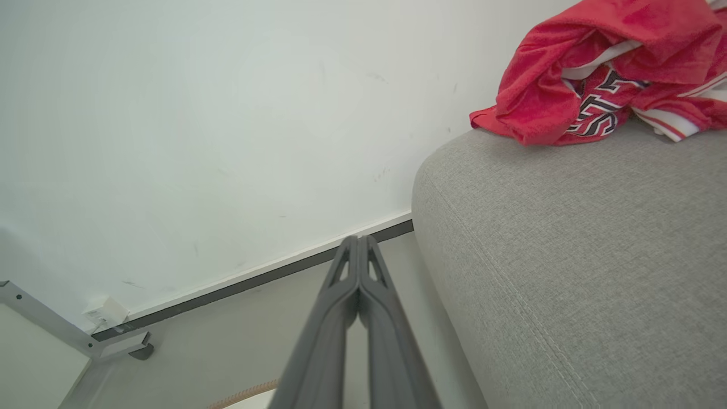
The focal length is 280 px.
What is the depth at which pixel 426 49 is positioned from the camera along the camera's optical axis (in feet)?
1.880

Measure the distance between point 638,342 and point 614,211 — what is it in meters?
0.107

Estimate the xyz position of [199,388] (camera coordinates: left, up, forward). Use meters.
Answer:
(0.403, -0.401, 0.666)

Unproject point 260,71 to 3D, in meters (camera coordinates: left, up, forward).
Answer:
(0.211, 0.321, 0.568)

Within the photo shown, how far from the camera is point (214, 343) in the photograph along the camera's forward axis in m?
0.769

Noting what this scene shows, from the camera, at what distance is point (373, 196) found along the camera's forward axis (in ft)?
2.498

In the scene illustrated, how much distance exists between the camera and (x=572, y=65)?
24.3cm

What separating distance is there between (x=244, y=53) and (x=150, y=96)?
225 mm

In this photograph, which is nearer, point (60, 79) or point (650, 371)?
point (650, 371)

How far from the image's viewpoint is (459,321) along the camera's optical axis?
317 mm

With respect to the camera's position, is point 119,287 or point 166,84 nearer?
point 166,84

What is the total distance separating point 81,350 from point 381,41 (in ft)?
3.726

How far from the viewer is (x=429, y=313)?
614 millimetres

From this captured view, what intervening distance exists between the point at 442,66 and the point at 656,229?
0.537m

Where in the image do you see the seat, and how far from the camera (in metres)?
(567, 255), 0.215 metres

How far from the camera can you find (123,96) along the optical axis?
0.562 meters

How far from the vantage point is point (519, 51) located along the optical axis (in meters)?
0.257

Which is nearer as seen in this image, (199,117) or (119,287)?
(199,117)
